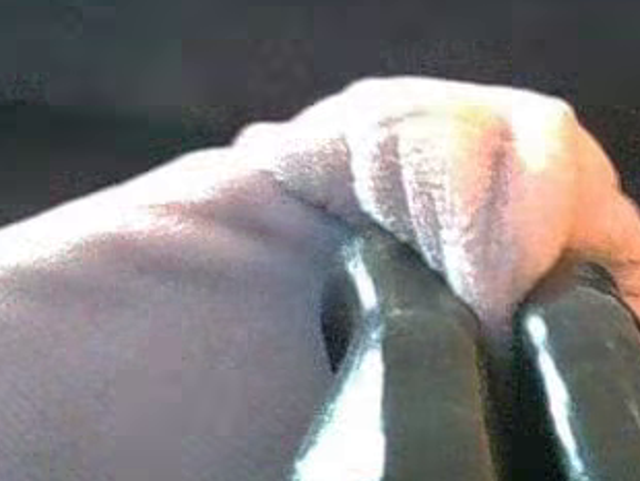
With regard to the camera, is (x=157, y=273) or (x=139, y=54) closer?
(x=157, y=273)

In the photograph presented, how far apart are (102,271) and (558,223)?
5.9cm

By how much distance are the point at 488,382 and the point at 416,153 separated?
0.097ft

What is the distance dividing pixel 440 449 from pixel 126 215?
6.6 cm

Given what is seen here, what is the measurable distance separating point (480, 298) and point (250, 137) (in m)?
0.05

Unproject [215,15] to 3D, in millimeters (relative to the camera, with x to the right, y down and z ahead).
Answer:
(-57, -123, 461)

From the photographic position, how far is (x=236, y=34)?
460 millimetres

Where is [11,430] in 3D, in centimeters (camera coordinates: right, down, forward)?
(-3.8, 2.3, 10.3)

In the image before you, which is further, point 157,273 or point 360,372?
point 157,273

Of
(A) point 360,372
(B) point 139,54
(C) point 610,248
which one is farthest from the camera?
(B) point 139,54

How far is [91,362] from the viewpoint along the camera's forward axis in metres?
0.10

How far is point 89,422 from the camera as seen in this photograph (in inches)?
4.00

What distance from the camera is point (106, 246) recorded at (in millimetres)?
109

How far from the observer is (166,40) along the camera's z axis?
1.568 ft

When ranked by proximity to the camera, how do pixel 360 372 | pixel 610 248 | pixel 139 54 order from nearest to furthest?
pixel 360 372 < pixel 610 248 < pixel 139 54

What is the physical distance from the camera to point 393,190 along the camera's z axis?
0.290ft

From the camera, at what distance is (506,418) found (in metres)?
0.07

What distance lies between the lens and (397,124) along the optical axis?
0.304 ft

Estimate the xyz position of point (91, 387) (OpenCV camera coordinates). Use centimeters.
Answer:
(-2.8, 1.8, 10.4)

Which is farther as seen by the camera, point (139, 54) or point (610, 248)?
point (139, 54)

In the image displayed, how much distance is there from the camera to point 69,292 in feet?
0.36

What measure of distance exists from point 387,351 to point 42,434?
55 millimetres

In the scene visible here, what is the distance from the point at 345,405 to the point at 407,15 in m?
0.38
